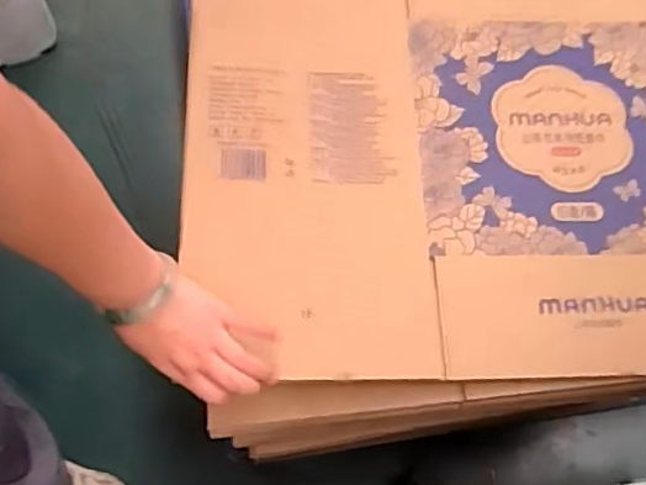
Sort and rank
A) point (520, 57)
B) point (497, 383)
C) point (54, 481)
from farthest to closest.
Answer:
point (54, 481), point (520, 57), point (497, 383)

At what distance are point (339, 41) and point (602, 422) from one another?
0.823m

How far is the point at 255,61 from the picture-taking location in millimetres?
813

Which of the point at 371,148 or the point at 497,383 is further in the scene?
the point at 371,148

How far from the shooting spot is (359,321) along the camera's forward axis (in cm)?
69.3

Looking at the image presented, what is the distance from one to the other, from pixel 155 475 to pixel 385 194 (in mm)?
830

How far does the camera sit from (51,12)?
149.9 centimetres

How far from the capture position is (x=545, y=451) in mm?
1237

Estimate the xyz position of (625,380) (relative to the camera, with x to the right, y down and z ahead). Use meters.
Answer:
(0.319, 0.145, 0.708)

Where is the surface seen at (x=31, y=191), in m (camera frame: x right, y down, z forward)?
(-0.163, -0.028, 0.405)

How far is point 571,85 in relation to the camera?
2.768ft

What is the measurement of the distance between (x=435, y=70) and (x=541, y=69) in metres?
0.133

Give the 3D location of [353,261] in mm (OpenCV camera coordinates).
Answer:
(34, 20, 721)

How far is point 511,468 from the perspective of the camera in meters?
1.263

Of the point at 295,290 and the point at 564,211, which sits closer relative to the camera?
the point at 295,290

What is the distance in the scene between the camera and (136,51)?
151.1cm

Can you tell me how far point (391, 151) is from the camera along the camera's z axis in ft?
2.552

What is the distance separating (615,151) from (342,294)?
374mm

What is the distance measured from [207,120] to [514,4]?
1.376ft

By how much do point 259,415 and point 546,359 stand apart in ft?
0.974

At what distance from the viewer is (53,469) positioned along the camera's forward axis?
3.426ft

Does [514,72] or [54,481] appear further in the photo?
[54,481]

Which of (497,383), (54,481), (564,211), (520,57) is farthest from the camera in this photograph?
(54,481)
